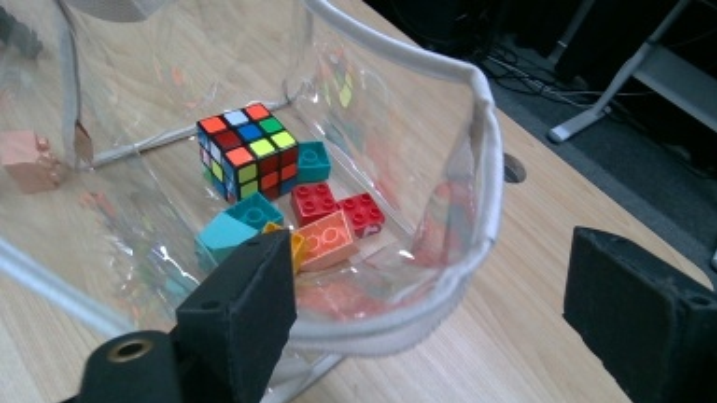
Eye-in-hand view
the colour cube at <249, 144> distance from lens: 30.3 cm
the colour cube at <249, 144>_width: 7.5 cm
